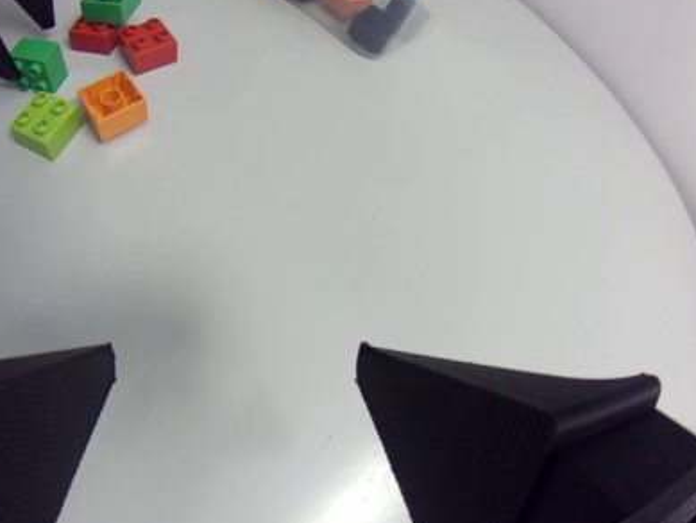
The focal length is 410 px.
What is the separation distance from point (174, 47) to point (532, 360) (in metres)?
0.315

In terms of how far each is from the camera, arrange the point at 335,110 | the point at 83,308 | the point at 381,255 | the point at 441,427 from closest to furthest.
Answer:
the point at 441,427
the point at 83,308
the point at 381,255
the point at 335,110

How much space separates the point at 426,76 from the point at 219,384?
0.281 metres

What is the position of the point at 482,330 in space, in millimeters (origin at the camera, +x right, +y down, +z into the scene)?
(87, 43, 247)

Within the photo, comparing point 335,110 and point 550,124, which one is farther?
point 550,124

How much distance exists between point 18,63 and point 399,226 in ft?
0.854

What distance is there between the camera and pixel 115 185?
0.632 ft

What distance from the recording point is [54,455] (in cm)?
5.9

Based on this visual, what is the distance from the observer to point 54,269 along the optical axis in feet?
0.546

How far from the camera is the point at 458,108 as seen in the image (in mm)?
312

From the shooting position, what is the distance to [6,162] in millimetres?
171

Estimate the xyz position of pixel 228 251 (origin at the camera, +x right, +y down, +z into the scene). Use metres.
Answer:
(-0.062, -0.005, 0.204)

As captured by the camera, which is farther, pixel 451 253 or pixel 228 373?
pixel 451 253

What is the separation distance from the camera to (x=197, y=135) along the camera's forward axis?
0.724ft

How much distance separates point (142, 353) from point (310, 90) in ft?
0.656

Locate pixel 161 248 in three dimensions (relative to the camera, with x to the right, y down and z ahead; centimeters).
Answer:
(-9.4, -0.7, 19.2)

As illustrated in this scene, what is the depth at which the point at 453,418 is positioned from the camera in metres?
0.069

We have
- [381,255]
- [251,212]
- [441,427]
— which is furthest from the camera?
[381,255]

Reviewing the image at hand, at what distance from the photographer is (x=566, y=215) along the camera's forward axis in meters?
0.320

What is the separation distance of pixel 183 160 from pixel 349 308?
12.5cm

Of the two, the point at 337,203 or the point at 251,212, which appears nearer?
the point at 251,212

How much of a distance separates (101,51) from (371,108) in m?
0.195

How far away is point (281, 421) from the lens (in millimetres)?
186
